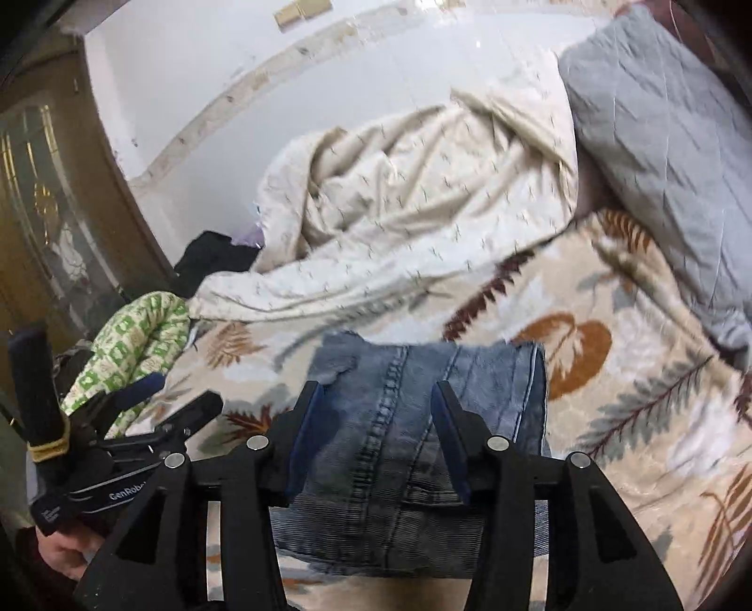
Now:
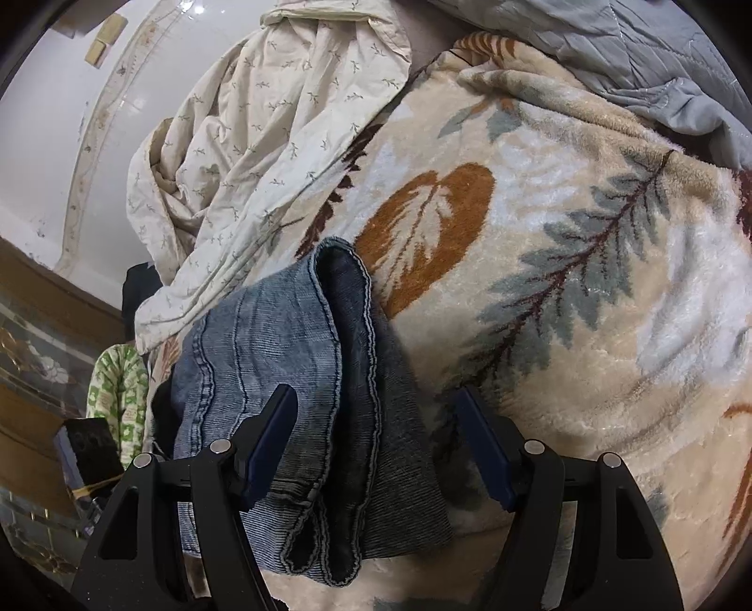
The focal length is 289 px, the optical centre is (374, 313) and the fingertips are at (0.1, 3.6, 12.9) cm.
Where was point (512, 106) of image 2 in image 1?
[631, 289]
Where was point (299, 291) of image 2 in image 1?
[517, 371]
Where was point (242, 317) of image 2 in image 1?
[457, 368]
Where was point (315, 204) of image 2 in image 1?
[463, 291]
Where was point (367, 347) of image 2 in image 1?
[542, 421]
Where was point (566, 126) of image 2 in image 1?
[661, 321]
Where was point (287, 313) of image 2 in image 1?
[498, 381]
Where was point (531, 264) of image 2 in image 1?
[623, 401]
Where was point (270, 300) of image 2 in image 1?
[481, 365]
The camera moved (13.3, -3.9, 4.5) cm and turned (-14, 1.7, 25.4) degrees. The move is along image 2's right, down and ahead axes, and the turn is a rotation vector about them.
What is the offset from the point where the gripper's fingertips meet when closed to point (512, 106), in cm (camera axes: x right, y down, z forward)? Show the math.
In image 1: (631, 289)
Lens distortion: too large to triangulate
Depth by eye ≈ 17.8 cm
Right of the camera ≈ 11.8 cm
Down from the camera ≈ -17.8 cm
Offset = (right, down, depth) − fingertips = (11.8, -17.8, 17.8) − (0.1, 3.6, 12.9) = (11.7, -21.4, 4.9) cm
Is that point where the fingertips would close? no
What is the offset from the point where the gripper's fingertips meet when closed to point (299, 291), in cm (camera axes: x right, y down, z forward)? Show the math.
In image 1: (517, 371)
Lens distortion: too large to triangulate
Depth by eye ≈ 14.8 cm
Right of the camera = (x − centre x) × depth / focal length = (299 − 374) × 14.8 / 289 = -3.8 cm
Down from the camera = (y − centre y) × depth / focal length = (291 − 313) × 14.8 / 289 = -1.1 cm
Offset = (right, down, depth) − fingertips = (-3.8, -1.1, 14.8) − (0.1, 3.6, 12.9) = (-3.9, -4.7, 1.9) cm
Is that point where the fingertips would close? no
